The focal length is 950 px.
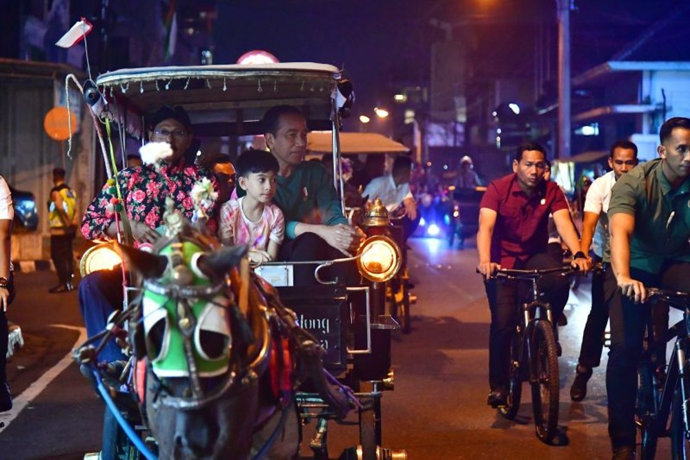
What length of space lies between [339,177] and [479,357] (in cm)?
398

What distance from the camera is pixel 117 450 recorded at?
4750 millimetres

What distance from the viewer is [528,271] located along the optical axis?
22.1ft

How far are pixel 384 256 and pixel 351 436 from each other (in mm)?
1708

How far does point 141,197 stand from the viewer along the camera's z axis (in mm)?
5449

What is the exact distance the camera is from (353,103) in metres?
6.29

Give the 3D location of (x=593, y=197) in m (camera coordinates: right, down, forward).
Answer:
(2.10, -0.27, 8.05)

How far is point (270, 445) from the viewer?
3756mm

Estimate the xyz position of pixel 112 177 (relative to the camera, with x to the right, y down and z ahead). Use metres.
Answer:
(-1.34, -0.30, 5.45)

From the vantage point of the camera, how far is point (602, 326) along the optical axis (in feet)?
25.9

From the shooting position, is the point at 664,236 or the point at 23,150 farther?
the point at 23,150

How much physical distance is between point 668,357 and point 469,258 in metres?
11.9

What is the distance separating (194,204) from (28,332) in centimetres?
815

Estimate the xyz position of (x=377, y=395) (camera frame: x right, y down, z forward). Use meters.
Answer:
(0.19, 0.94, 5.38)

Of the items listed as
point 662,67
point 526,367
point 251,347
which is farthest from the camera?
point 662,67

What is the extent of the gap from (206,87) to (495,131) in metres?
46.6

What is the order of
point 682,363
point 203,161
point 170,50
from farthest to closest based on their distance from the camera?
point 170,50 → point 203,161 → point 682,363

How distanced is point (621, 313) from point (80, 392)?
185 inches

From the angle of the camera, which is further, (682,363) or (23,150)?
(23,150)

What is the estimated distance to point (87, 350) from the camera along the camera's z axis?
3.71 meters

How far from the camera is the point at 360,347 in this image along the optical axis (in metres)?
5.69

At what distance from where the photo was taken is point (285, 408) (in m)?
3.80

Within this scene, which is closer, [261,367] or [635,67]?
[261,367]
